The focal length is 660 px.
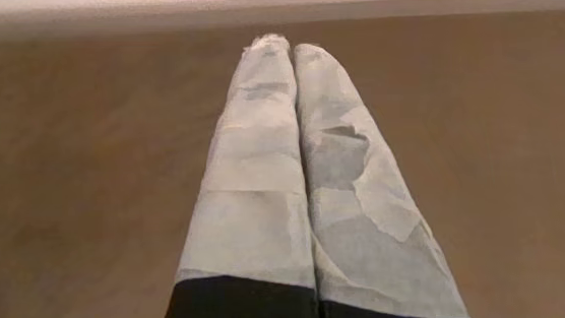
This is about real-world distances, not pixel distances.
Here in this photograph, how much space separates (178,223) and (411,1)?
17.96 inches

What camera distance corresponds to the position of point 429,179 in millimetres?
951

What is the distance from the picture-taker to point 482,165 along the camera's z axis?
0.97 m

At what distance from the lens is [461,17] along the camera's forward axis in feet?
3.36

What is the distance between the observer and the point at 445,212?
94.2cm

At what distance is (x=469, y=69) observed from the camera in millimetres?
1004

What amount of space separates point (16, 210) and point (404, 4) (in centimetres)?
61.2

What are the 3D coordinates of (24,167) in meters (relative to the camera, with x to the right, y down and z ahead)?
(-0.346, 0.011, 0.854)

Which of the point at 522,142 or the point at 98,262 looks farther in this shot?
the point at 522,142

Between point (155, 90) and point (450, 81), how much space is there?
1.437 ft

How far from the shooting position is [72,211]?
852 millimetres

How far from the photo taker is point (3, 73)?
87.7 centimetres

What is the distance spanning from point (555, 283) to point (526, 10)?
409 mm

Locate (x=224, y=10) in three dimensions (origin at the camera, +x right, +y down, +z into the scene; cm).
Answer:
(-8.3, -21.0, 90.8)

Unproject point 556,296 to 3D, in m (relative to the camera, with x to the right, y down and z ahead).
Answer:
(0.372, 0.185, 0.942)

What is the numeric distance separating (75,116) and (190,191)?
190 mm

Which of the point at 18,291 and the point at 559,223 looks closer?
the point at 18,291

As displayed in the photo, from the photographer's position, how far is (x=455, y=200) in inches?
37.44

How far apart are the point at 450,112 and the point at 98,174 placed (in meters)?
0.52

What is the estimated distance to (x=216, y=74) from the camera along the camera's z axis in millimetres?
914
